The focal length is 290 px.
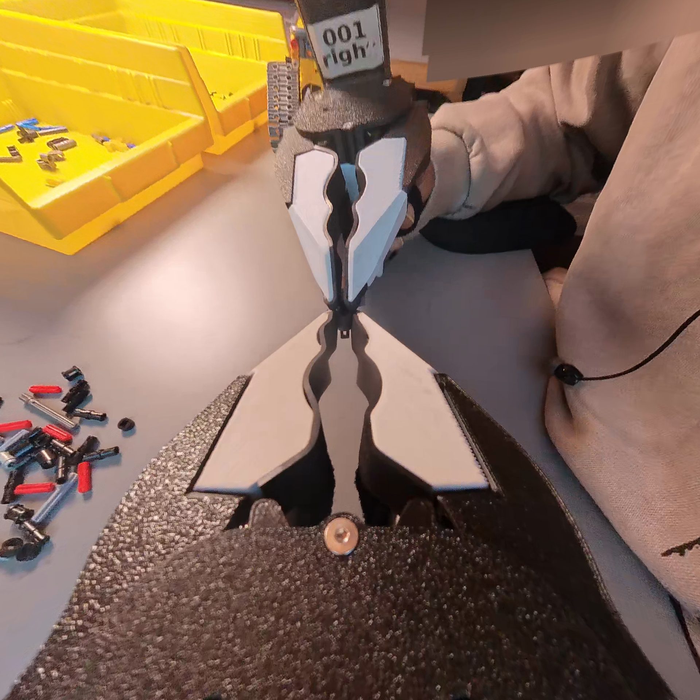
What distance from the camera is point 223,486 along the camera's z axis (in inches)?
2.51

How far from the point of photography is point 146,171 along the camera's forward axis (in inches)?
10.79

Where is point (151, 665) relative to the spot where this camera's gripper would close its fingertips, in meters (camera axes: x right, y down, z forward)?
(-0.026, 0.056, -0.114)

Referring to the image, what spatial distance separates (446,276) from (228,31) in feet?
1.643

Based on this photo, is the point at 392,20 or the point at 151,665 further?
the point at 392,20

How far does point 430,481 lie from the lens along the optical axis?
0.065 meters

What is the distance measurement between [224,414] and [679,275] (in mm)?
229

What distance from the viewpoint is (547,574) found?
0.051 meters

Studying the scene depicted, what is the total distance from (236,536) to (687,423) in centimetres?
21.0

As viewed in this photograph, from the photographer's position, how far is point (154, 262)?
260 millimetres

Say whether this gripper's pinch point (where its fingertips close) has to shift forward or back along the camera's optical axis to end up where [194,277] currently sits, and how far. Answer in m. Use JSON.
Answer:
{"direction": "forward", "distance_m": 0.101}

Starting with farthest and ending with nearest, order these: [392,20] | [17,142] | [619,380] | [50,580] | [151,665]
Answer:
1. [392,20]
2. [17,142]
3. [619,380]
4. [50,580]
5. [151,665]

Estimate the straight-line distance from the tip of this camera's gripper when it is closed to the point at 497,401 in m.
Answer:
0.127

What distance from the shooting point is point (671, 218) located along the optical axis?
162mm

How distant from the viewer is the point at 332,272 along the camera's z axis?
0.447 feet

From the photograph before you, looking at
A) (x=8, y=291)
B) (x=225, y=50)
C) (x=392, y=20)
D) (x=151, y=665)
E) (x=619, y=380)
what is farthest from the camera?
(x=392, y=20)

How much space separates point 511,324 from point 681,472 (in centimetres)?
13.5

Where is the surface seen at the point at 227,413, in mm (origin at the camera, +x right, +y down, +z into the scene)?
(-34, 18, 82)

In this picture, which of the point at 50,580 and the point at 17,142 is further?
the point at 17,142

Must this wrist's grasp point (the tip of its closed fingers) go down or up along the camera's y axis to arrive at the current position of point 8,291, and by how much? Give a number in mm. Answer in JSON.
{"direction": "up", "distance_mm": 32}

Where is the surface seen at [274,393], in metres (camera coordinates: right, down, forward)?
(-0.023, 0.013, 0.089)

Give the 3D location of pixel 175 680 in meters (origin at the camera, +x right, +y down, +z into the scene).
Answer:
(-0.022, 0.042, 0.038)

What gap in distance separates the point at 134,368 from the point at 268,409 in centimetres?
17.1

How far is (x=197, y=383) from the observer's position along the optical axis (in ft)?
0.650

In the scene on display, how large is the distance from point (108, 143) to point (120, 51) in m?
0.097

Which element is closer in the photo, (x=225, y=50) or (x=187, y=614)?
(x=187, y=614)

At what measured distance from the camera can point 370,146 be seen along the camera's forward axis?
0.162 meters
